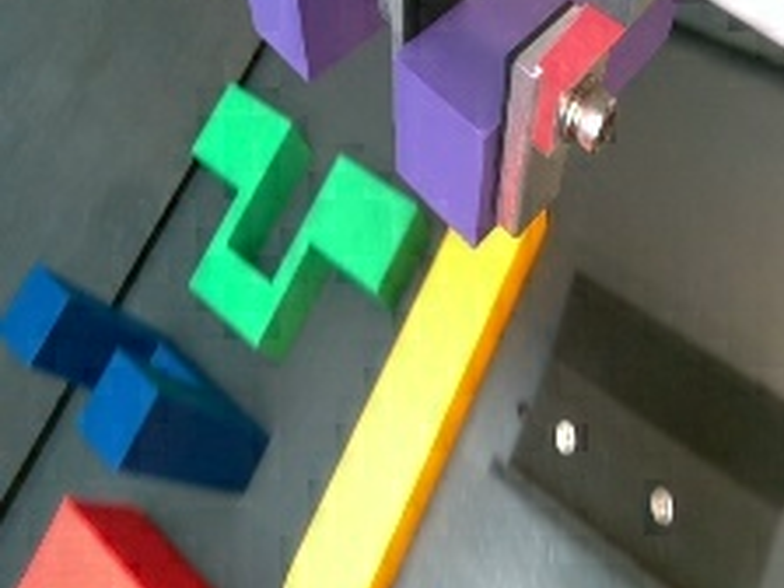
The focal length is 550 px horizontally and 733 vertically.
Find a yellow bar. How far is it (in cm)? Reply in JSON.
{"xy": [351, 558], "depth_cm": 26.2}
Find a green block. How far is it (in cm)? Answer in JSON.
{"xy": [358, 225], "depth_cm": 32.0}
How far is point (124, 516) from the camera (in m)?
0.311
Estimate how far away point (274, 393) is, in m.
0.335
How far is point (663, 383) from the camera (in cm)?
26.5
